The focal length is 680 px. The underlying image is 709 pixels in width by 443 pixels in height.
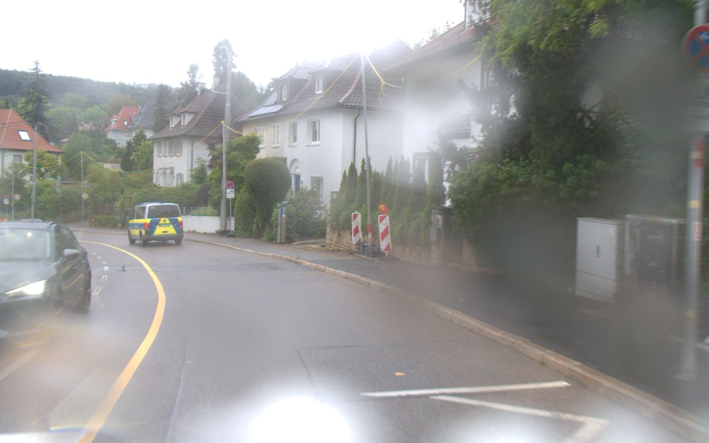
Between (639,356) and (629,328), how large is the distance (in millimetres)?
1988

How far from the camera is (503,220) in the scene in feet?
47.0

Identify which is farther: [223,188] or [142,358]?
[223,188]

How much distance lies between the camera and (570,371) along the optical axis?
666 centimetres

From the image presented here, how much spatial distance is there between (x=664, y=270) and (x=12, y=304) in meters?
8.26

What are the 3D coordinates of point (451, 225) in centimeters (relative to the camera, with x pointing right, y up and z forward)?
(238, -11, 1663)

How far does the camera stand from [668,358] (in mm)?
6953

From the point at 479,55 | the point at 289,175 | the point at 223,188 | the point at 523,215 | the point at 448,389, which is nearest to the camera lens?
the point at 448,389

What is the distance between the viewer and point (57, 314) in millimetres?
8525

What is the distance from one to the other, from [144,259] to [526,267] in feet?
60.9

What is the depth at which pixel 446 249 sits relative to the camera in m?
16.7

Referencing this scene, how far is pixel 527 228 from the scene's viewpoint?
1423 cm

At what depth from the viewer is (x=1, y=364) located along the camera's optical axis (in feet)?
25.3

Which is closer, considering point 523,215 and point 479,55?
point 479,55

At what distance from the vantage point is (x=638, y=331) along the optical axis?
8.58 m

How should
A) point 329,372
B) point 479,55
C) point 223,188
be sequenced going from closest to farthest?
point 329,372, point 479,55, point 223,188

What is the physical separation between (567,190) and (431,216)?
4455 millimetres

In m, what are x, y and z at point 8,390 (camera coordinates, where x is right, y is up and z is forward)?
(-3.36, -1.56, 6.70)

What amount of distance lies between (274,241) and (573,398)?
26416 mm

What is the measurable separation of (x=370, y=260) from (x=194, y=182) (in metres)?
40.5

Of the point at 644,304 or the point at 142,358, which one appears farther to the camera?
the point at 644,304

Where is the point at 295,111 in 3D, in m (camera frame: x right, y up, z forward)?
(-3.38, 5.96, 38.81)

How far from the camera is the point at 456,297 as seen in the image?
475 inches
